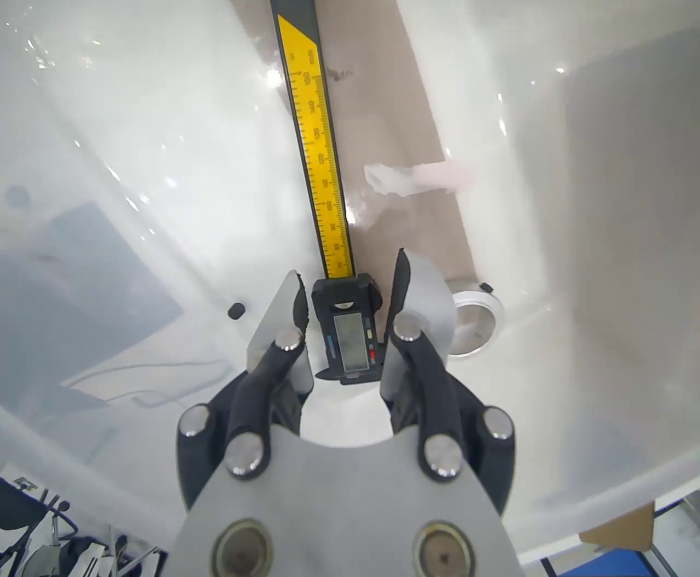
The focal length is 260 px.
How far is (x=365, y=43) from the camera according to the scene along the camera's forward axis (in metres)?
0.099

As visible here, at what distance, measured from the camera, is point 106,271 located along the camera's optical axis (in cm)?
13.6

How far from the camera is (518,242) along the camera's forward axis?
0.139m

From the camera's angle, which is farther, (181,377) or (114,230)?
(181,377)

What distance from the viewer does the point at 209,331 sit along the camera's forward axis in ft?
0.510

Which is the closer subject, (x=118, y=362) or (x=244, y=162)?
(x=244, y=162)

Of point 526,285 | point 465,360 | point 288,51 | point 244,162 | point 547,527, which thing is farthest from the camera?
point 547,527

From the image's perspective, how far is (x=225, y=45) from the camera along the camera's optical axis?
0.321 ft

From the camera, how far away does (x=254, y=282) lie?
143mm

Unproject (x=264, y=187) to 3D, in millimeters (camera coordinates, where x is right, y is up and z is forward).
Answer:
(-39, 42, 122)

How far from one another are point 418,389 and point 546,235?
12.2 centimetres

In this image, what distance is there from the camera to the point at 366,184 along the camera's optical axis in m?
0.122

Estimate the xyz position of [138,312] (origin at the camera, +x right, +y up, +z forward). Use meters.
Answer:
(-0.123, -0.020, 0.148)

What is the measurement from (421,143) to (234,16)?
9.0 cm

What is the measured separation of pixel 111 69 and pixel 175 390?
184 mm

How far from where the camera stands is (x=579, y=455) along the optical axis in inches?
9.52

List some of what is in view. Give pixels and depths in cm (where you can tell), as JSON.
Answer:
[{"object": "caliper", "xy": [319, 164], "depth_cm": 10.9}, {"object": "silver ring", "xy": [474, 321]}, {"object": "pale tube", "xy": [422, 177], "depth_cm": 12.2}]

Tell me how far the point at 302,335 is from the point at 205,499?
0.048 metres
